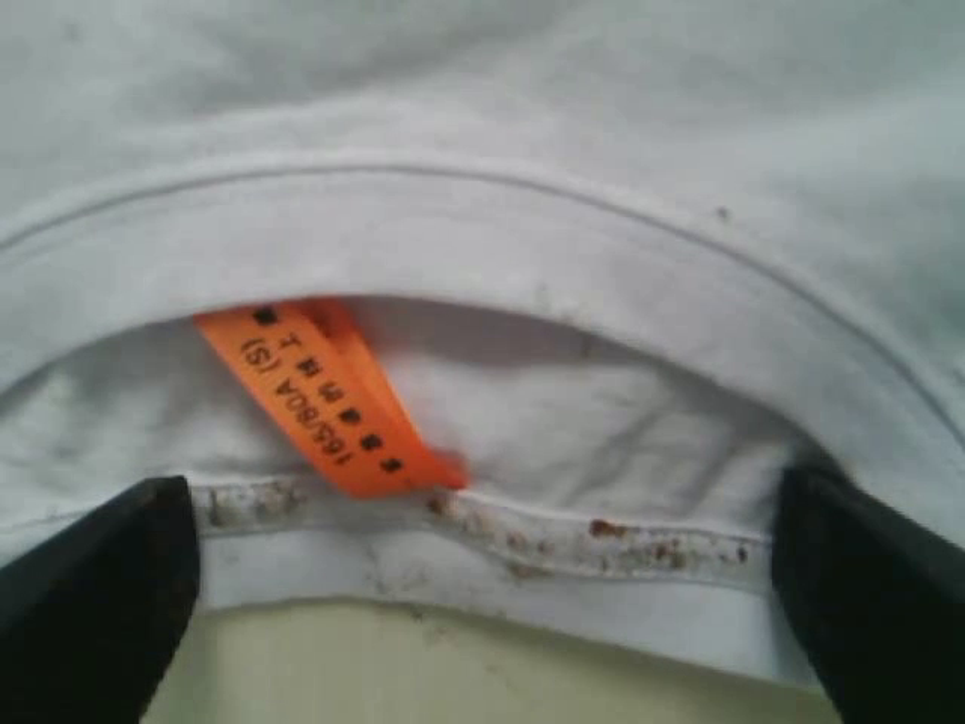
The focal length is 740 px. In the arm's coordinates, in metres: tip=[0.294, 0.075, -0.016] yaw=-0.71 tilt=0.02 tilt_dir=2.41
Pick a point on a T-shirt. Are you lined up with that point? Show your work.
T-shirt: at (641, 248)
Where the gripper would land: (490, 526)
Gap right in the image ~ 0.021 m
Gap up in the image ~ 0.047 m
Image right, in the arm's axes = (cos(yaw), sin(yaw)) = (cos(-0.71), sin(-0.71)) = (0.758, -0.652)
Image up, in the arm's axes = (-sin(yaw), cos(yaw)) = (0.652, 0.758)
Move = gap right * image right + gap up * image up = 0.021 * (0.758, -0.652) + 0.047 * (0.652, 0.758) = (0.047, 0.022) m
New position = tip + move = (0.294, 0.075) + (0.047, 0.022) = (0.341, 0.097) m
Length of the move = sqrt(0.047**2 + 0.022**2) = 0.052 m
Lined up (within 0.02 m)? 0.052 >= 0.02, so no
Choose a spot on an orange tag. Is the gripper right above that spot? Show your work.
Orange tag: at (299, 355)
Where the gripper would land: (490, 526)
Gap right in the image ~ -0.028 m
Gap up in the image ~ 0.031 m
Image right, in the arm's axes = (cos(yaw), sin(yaw)) = (cos(-0.71), sin(-0.71)) = (0.758, -0.652)
Image up, in the arm's axes = (-sin(yaw), cos(yaw)) = (0.652, 0.758)
Move = gap right * image right + gap up * image up = -0.028 * (0.758, -0.652) + 0.031 * (0.652, 0.758) = (-0.001, 0.042) m
New position = tip + move = (0.294, 0.075) + (-0.001, 0.042) = (0.293, 0.117) m
Length of the move = sqrt((-0.001)**2 + 0.042**2) = 0.042 m
Lined up (within 0.02 m)? 0.042 >= 0.02, so no
